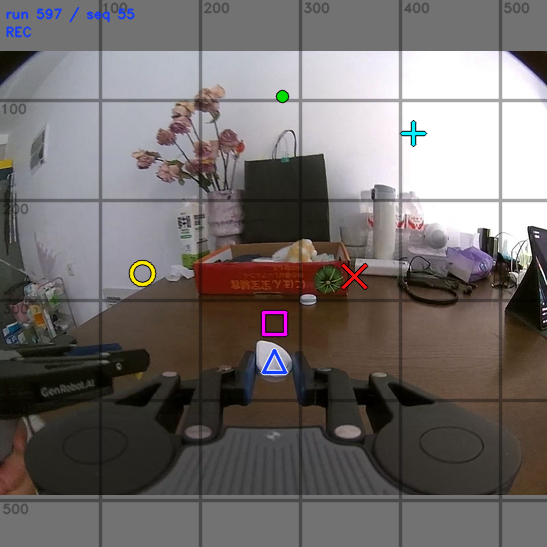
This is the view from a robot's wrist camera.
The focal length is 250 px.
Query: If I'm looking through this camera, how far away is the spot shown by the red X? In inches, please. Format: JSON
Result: {"result_in": 23.7}
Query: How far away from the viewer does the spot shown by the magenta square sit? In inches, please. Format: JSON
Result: {"result_in": 16.1}
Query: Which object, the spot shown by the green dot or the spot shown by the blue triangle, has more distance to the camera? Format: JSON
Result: {"result": "spot shown by the green dot"}
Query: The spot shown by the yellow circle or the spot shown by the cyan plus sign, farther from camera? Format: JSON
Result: {"result": "spot shown by the yellow circle"}
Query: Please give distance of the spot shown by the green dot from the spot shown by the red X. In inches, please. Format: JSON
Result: {"result_in": 25.9}
